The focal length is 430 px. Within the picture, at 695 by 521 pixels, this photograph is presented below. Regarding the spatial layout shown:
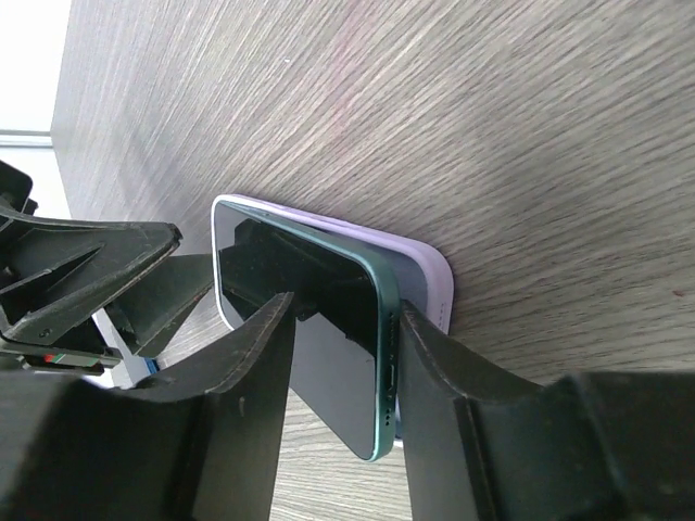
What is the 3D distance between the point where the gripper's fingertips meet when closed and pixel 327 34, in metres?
0.106

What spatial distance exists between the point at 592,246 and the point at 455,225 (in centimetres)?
4.0

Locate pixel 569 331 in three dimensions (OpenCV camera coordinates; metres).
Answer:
(0.059, 0.019, 0.114)

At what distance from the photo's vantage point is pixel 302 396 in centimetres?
17.5

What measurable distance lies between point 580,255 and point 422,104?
0.067 m

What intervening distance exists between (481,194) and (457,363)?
2.32 inches

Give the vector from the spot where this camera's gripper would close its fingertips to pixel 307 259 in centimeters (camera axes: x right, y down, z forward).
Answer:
(-1.2, -1.8, 0.6)

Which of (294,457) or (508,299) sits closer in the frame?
(508,299)

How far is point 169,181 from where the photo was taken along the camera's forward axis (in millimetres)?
300

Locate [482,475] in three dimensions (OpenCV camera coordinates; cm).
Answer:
(1.8, 3.0, 5.8)

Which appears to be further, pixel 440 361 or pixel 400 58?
pixel 400 58

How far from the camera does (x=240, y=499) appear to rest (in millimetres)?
83

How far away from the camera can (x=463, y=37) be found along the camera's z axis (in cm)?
12.3

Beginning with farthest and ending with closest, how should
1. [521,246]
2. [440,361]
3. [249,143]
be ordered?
[249,143] → [521,246] → [440,361]

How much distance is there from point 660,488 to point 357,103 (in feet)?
0.491

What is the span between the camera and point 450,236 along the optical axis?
0.450 feet

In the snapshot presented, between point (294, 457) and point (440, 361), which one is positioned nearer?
point (440, 361)

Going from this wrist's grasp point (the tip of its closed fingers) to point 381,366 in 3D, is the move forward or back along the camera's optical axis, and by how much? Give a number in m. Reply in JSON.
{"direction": "back", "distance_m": 0.019}

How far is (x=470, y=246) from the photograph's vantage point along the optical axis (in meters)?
0.132

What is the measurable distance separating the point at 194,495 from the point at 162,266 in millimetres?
214

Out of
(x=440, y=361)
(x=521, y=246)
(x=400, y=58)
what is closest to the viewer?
(x=440, y=361)

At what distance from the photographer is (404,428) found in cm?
11.9

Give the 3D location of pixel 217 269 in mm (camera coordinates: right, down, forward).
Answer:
(-72, 5, 234)

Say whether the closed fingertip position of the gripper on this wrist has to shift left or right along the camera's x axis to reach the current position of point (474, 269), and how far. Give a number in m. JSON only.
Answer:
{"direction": "right", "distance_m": 0.042}

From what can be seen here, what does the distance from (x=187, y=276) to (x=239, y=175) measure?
70 millimetres

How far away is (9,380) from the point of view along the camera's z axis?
3.4 cm

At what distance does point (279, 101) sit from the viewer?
0.631ft
